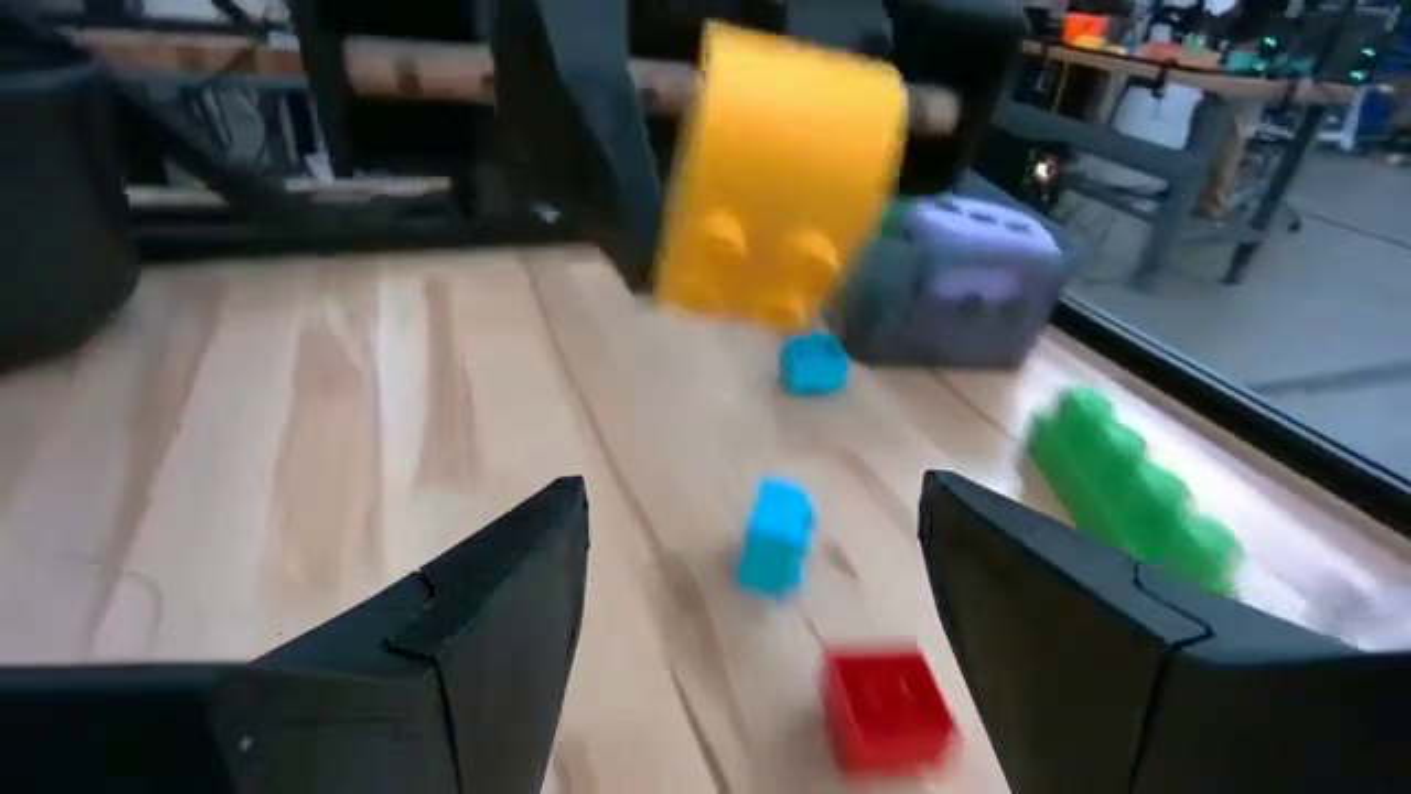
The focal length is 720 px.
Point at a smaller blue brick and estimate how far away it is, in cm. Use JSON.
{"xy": [810, 356], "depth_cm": 40.5}
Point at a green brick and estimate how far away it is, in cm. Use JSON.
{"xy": [1125, 497], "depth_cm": 30.4}
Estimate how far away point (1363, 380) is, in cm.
238.9
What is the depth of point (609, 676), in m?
0.241
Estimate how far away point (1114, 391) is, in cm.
44.6
